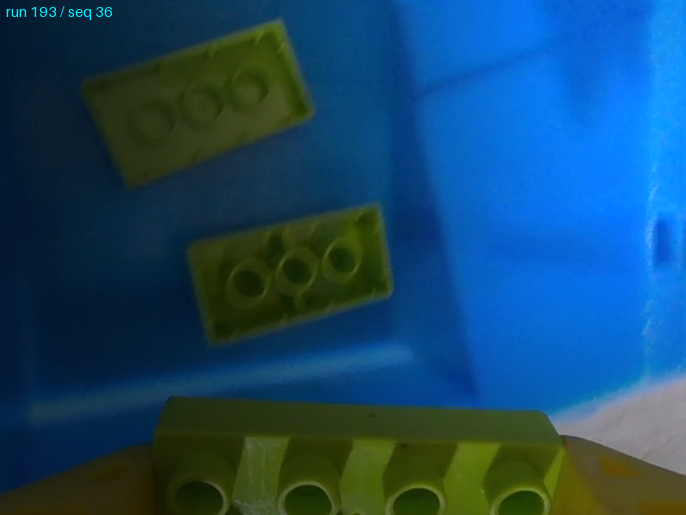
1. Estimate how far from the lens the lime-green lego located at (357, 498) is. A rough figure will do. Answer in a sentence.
Along the camera's viewing axis, the lime-green lego located at (357, 498) is 0.09 m out.
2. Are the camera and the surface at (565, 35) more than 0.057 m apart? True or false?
true
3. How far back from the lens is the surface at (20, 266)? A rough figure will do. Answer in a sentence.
The distance between the lens and the surface at (20, 266) is 0.16 m.
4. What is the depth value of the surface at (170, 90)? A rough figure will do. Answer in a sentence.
The range from the camera to the surface at (170, 90) is 0.17 m.
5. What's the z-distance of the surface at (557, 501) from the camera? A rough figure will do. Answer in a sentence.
In this image, the depth of the surface at (557, 501) is roughly 0.08 m.
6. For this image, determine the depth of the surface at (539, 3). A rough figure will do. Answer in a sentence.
The depth at the surface at (539, 3) is 0.14 m.
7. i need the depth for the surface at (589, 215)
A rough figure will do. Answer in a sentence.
The camera sees the surface at (589, 215) at a depth of 0.13 m.
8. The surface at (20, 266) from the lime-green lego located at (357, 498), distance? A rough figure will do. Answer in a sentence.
Measured in 3D, the distance from the surface at (20, 266) to the lime-green lego located at (357, 498) is 0.13 m.
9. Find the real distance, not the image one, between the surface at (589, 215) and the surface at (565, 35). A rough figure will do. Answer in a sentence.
The distance from the surface at (589, 215) to the surface at (565, 35) is 0.04 m.
